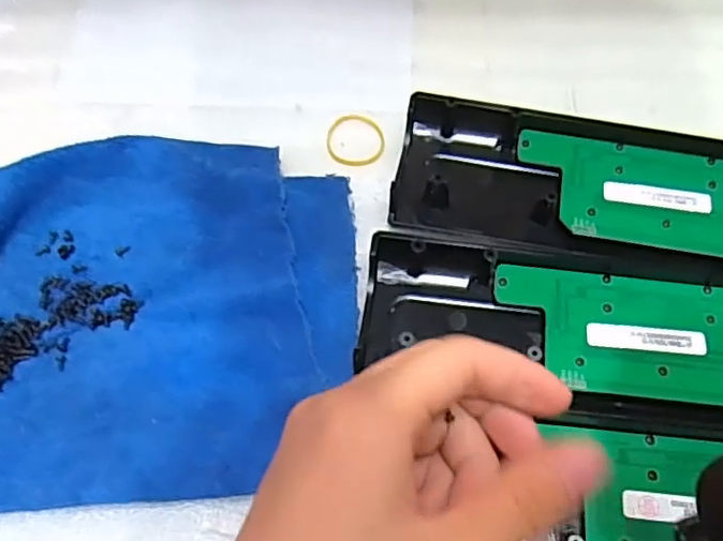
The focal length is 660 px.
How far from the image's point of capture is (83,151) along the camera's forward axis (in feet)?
1.024

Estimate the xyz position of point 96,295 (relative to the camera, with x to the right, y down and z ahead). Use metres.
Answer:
(-0.111, 0.011, 0.287)

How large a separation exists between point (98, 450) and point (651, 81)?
1.025ft

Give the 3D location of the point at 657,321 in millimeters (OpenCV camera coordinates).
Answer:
(124, 22, 268)

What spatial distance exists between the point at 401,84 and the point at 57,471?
239mm

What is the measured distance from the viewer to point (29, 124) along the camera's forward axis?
13.51 inches

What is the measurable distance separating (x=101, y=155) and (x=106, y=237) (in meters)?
0.039

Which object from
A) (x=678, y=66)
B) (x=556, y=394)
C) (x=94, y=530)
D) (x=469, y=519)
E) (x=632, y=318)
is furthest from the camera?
(x=678, y=66)

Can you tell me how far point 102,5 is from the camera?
0.373m

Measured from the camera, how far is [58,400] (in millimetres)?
266

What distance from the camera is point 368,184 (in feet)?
1.038

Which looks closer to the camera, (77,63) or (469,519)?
(469,519)

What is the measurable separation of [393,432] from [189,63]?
0.827 feet

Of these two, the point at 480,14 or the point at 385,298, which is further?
the point at 480,14

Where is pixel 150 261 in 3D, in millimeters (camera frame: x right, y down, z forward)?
(-90, -3, 295)

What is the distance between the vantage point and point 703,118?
0.320m

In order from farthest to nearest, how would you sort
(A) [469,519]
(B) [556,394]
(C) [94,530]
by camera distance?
(C) [94,530] > (B) [556,394] > (A) [469,519]

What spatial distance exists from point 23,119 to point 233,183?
11.9 cm

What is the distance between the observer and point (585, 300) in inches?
10.87

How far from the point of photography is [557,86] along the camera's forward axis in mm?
346

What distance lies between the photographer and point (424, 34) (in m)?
0.367

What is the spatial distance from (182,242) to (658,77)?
9.93 inches

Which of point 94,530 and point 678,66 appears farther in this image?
point 678,66
